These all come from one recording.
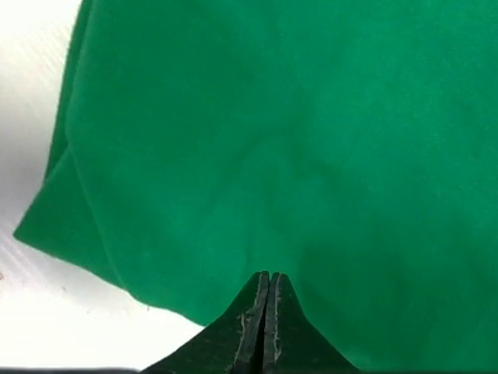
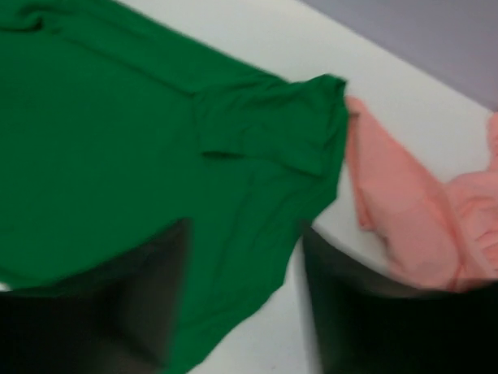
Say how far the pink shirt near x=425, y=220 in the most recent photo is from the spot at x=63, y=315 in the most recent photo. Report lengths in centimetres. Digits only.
40.8
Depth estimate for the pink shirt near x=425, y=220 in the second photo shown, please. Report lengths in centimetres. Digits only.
38.7
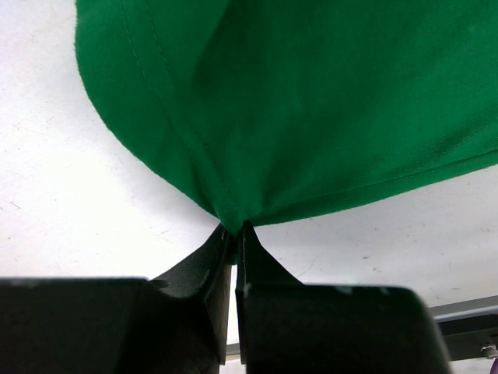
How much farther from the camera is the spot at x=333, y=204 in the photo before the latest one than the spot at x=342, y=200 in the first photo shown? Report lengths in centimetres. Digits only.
23.0
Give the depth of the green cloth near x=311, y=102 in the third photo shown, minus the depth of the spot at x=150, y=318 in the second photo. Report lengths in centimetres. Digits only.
-2.3
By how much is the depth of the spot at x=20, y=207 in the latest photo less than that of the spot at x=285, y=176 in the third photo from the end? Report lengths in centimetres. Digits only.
3.6
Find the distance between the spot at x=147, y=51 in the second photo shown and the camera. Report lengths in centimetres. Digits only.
39.3
